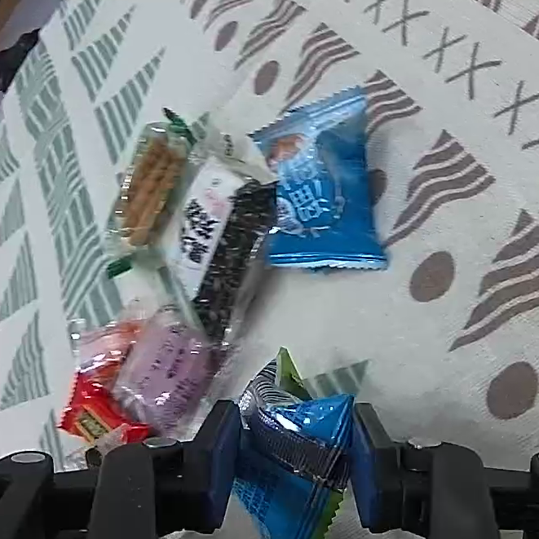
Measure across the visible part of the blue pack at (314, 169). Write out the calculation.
True size ≈ 5.5 cm
Edges: (306, 106), (328, 267)
Size in the image = √((328 − 306)² + (267 − 106)²) = 162 px
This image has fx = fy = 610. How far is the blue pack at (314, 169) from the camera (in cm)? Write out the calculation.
Depth = focal length × true size ÷ size in the image = 610 × 5.5 ÷ 162 = 20.7 cm
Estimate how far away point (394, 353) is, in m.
0.19
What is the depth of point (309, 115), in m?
0.20
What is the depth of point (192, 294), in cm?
22.5
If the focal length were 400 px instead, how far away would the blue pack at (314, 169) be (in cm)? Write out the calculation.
Depth = focal length × true size ÷ size in the image = 400 × 5.5 ÷ 162 = 13.6 cm
